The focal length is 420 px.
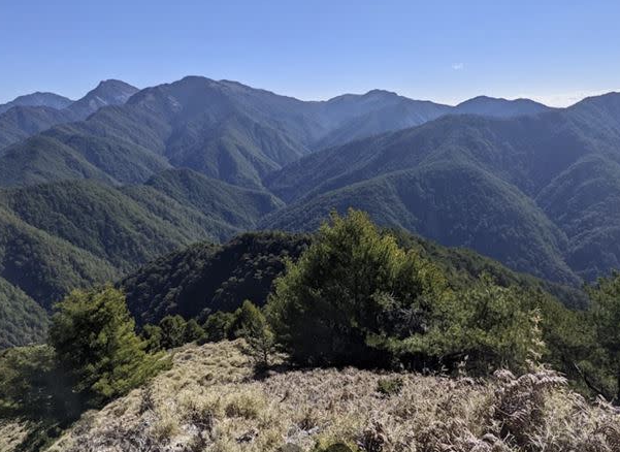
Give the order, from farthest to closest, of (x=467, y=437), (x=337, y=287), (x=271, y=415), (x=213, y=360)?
(x=213, y=360), (x=337, y=287), (x=271, y=415), (x=467, y=437)

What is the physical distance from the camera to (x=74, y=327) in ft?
70.0

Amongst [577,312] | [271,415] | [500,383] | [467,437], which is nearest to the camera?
[467,437]

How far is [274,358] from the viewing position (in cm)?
2331

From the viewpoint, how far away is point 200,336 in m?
57.8

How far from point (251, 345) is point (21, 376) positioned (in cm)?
1195

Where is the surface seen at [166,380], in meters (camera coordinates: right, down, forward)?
(-6.24, 6.76, 19.13)

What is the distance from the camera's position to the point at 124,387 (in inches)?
827

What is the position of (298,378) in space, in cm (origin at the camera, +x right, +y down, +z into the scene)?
(-37, 524, 1491)

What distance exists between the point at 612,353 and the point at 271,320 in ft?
75.3

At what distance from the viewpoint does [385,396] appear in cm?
1091

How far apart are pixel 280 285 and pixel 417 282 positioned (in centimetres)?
753

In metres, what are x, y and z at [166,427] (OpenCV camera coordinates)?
(-2.86, 4.05, 8.82)

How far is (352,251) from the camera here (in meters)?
20.8

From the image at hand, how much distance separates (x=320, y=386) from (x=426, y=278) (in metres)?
9.87

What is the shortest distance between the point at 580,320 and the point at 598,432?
3128cm

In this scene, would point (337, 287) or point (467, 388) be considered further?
point (337, 287)

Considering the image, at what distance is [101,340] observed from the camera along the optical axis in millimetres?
21376

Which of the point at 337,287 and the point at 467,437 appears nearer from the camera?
the point at 467,437

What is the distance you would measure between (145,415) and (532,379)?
8147mm

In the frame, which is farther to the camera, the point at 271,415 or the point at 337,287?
the point at 337,287

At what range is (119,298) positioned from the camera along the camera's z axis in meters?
22.8

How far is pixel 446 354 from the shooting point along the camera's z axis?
49.0 feet
